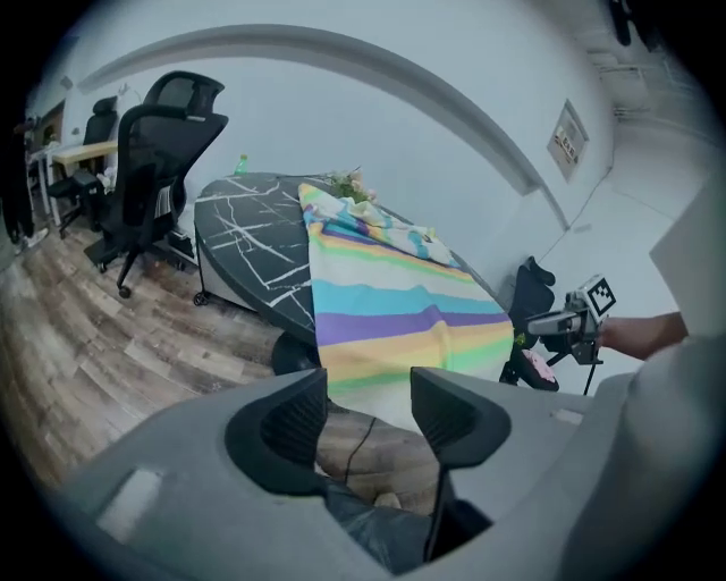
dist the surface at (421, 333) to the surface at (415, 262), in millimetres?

Around 174 mm.

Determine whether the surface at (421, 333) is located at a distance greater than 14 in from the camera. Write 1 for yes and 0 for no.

0

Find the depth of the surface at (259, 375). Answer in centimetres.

Around 62.9 cm.

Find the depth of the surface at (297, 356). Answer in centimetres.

Around 75.3 cm.

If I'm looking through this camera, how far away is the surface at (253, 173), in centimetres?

Around 37.8 cm.

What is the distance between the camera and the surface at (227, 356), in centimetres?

Around 61.2 cm.

